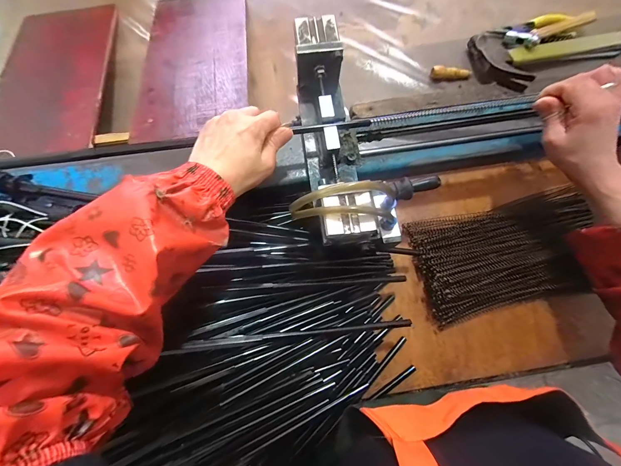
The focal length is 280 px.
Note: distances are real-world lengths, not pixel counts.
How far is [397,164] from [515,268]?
229 mm

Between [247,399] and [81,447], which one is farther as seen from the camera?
[247,399]

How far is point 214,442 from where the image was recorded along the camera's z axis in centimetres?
30.3

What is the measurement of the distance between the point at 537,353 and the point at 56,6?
3.680ft

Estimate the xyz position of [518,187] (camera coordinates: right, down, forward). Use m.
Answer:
(0.372, -0.082, 0.496)

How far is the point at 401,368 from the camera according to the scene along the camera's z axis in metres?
0.399

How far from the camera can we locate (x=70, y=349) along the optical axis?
15.3 cm

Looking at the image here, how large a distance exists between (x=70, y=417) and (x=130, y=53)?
2.122 feet

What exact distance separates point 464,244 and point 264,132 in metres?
0.332

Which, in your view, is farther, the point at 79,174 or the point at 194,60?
the point at 194,60

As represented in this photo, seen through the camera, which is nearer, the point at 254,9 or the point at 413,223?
the point at 413,223

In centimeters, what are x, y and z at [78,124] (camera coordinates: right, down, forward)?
(-34.5, -16.2, 41.2)

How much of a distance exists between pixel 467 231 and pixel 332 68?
308 millimetres

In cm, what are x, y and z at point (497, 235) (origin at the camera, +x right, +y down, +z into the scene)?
(28.6, 0.4, 42.4)

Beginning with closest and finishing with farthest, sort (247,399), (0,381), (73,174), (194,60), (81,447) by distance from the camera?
(0,381) → (81,447) → (247,399) → (73,174) → (194,60)

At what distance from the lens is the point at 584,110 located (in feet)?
1.021

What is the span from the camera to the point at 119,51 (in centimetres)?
54.7

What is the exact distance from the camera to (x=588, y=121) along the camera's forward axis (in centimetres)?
31.2

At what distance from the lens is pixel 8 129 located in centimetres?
41.7

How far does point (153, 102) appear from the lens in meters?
0.425

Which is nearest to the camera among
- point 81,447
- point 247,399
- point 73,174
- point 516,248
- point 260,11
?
point 81,447

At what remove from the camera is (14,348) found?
13.7cm

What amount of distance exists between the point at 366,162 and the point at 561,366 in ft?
1.336
